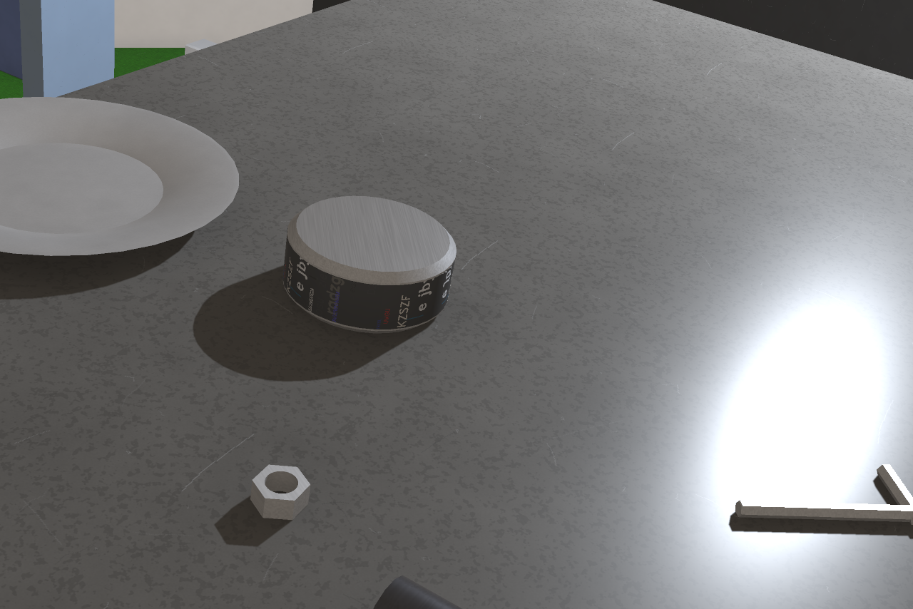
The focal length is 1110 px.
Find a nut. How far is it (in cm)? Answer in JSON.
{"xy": [279, 483], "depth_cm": 43.5}
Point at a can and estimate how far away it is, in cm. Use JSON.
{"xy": [368, 264], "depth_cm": 52.7}
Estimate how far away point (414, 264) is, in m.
0.534
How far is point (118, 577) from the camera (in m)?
0.387
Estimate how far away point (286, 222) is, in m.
0.622
